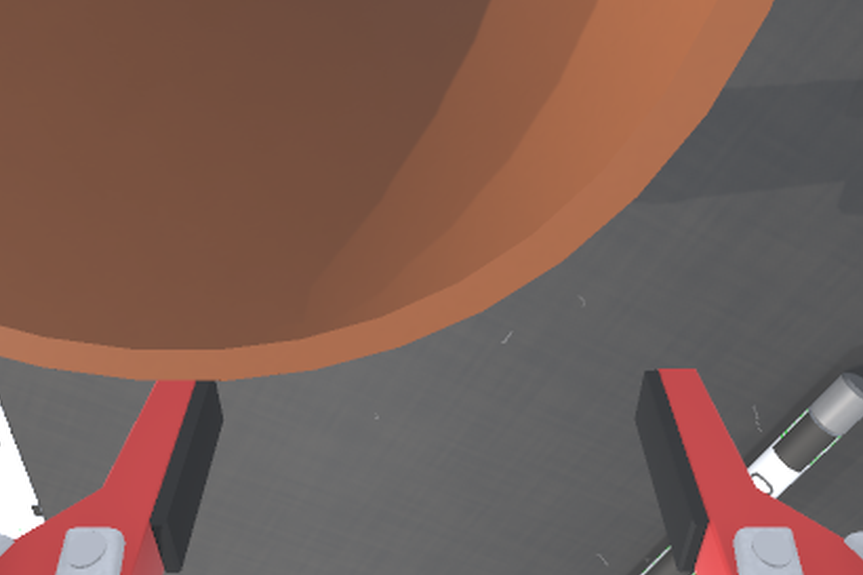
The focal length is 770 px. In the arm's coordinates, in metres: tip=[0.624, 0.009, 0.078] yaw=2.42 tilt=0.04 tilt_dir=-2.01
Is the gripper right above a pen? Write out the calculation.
Pen: pixel (794, 451)
Going straight down, the gripper lands at: (431, 231)
Offset right in the picture ≈ 0.088 m
Offset up in the picture ≈ -0.059 m
Picture right, in the arm's axes = (cos(yaw), sin(yaw)) = (cos(2.42), sin(2.42)) = (-0.751, 0.661)
Picture up, in the arm's axes = (-sin(yaw), cos(yaw)) = (-0.661, -0.751)
Move = offset right × picture right + offset up × picture up = 0.088 × (-0.751, 0.661) + (-0.059) × (-0.661, -0.751) = (-0.027, 0.102) m
Target = tip + move = (0.624, 0.009) + (-0.027, 0.102) = (0.597, 0.111) m
Length of the move = √((-0.027)² + 0.102²) = 0.106 m
Lined up (within 0.02 m)? 0.106 ≥ 0.02, so no
